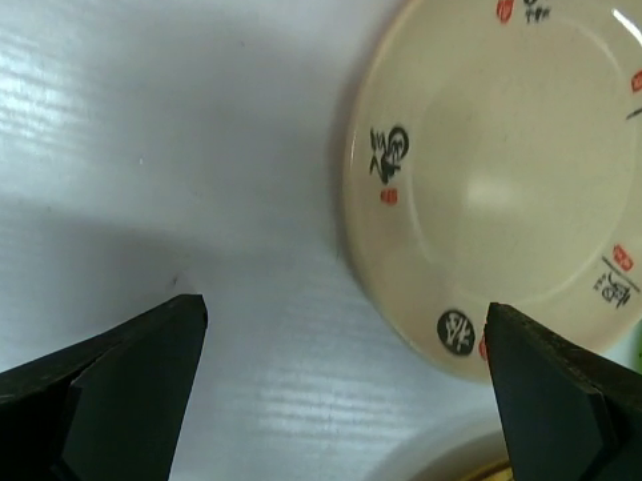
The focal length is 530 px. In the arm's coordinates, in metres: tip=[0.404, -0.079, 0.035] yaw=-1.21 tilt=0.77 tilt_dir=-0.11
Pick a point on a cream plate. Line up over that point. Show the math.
Cream plate: pixel (532, 139)
Spot straight below the gripper: (318, 293)
Error right in the image: about 0.079 m
Error up in the image: about 0.048 m
Image right, in the arm's axes = (cos(yaw), sin(yaw)) = (cos(-1.21), sin(-1.21)) = (0.353, -0.936)
Image up, in the arm's axes = (-sin(yaw), cos(yaw)) = (0.936, 0.353)
Move = error right * image right + error up * image up = 0.079 * (0.353, -0.936) + 0.048 * (0.936, 0.353) = (0.073, -0.057) m
New position = tip + move = (0.404, -0.079) + (0.073, -0.057) = (0.477, -0.136) m
Distance to move = sqrt(0.073^2 + (-0.057)^2) = 0.093 m
Lined up before moving (within 0.02 m)? 0.093 >= 0.02, so no
